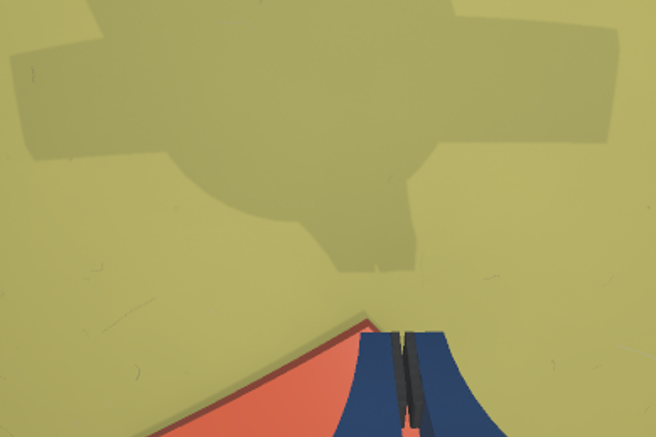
In this picture, the tile at (268,432) is left of the gripper or right? left
Measure how far the spot at (228,10) is from the gripper's fingertips. Measure in cm. Digits only. 7.8
Robot, how far up or down in your own frame do you need to shift to line up with the tile at (268,432) in cm? Digits only. Positive means down. 4.9
My hand camera: how far up or down to the spot at (444,213) from my aim in cm? Digits only. Count down as positive. -2.3
Give the horizontal offset in the image from the fingertips to the spot at (444,213). Measure in cm. Digits only. Positive means right. 1.0
Moving forward 3 centimeters along where it's aimed, does the hand stay short of the spot at (444,213)? Nope
